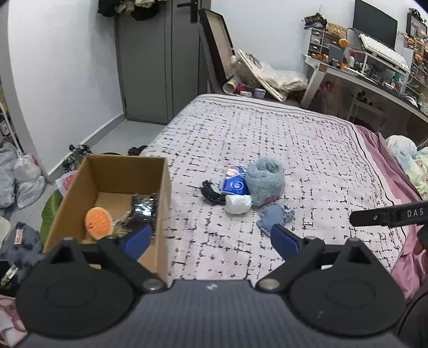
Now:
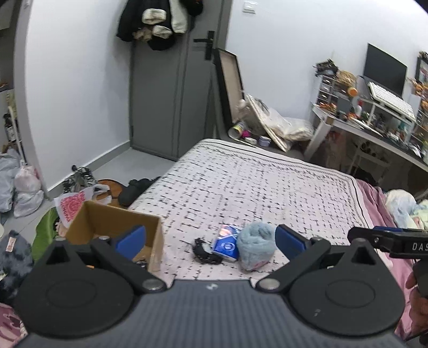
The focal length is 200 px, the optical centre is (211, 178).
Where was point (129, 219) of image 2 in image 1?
[134, 166]
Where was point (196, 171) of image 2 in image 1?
[195, 122]
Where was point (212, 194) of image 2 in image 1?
[214, 141]
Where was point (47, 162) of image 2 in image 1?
[44, 147]
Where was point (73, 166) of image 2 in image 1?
[71, 145]
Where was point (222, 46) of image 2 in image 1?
[207, 7]
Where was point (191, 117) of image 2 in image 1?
[183, 80]
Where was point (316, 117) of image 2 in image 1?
[309, 68]
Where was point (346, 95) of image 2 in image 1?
[337, 46]
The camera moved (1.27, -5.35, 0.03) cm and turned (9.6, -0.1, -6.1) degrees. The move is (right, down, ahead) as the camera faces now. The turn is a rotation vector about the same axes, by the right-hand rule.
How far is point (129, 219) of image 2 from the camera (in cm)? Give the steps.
In image 1: (134, 166)
Lens distortion: too large to triangulate
Depth by eye: about 33.0 cm
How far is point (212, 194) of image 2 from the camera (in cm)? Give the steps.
In image 1: (214, 141)
Lens distortion: small
Corrected for the turn = (214, 141) rotated by (-9.6, 0.1, 6.1) degrees = (216, 175)
Disparity in y = 175 - 194 = -19 px
Pixels from centre = 175 - 178 = -3 px
Depth = (focal length * move down - pixels from centre * move ahead) / disparity = (200 * (-5.35) - (-3) * 0.03) / (-19) = (-1070 - (-0.09)) / (-19) = -1069.91 / (-19) = 56.3 cm
